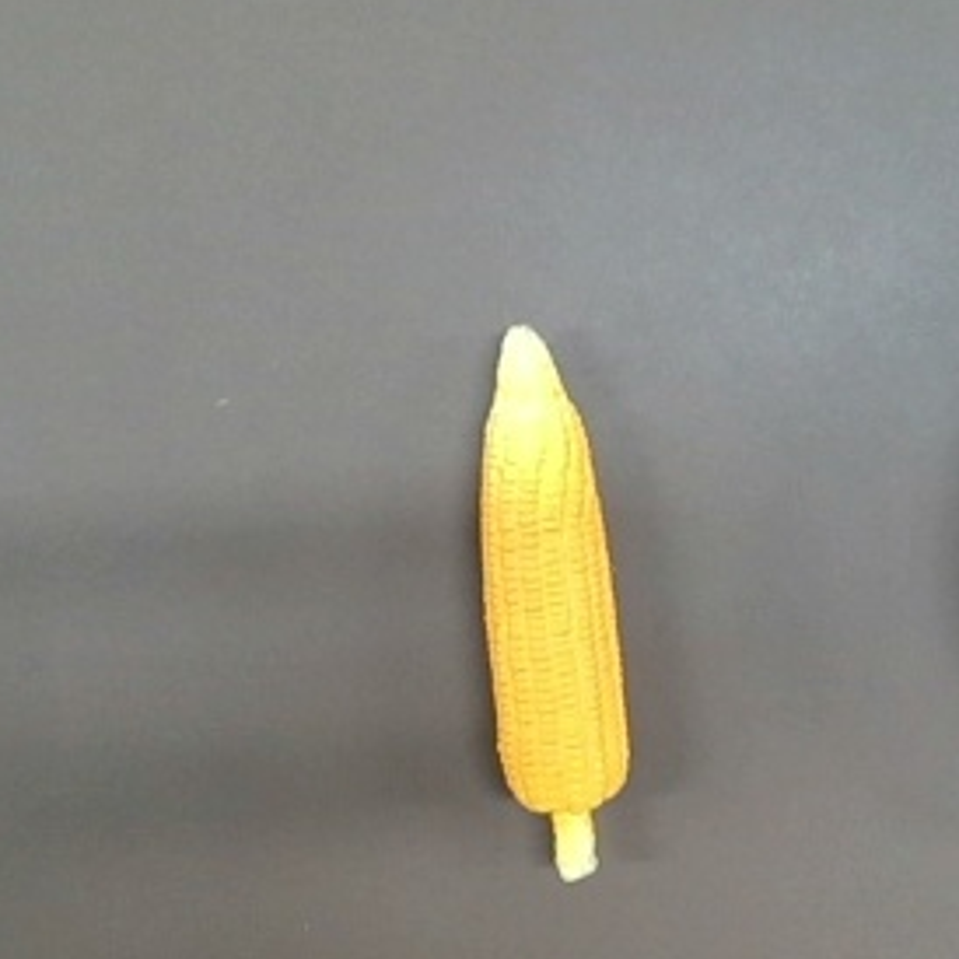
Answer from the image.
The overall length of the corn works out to eight inches.
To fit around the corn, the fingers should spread two inches.
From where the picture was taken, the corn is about nineteen inches away.
